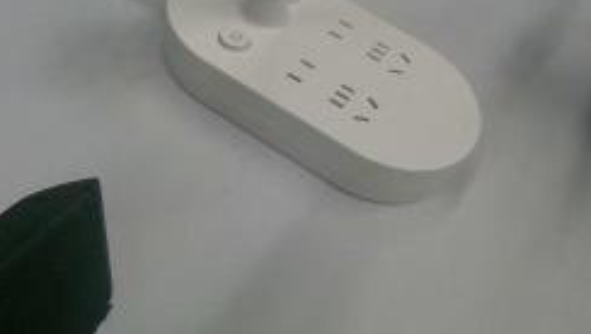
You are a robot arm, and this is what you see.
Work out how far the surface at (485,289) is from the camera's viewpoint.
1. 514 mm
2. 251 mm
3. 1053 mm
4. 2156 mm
2. 251 mm
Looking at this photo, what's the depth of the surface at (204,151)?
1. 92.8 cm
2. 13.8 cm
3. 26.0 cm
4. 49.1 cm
3. 26.0 cm
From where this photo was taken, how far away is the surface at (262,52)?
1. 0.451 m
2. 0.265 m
2. 0.265 m
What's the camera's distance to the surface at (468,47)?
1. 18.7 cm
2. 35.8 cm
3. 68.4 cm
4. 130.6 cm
2. 35.8 cm
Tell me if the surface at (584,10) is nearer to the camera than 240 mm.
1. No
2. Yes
1. No
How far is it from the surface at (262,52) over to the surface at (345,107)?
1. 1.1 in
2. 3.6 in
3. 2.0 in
3. 2.0 in
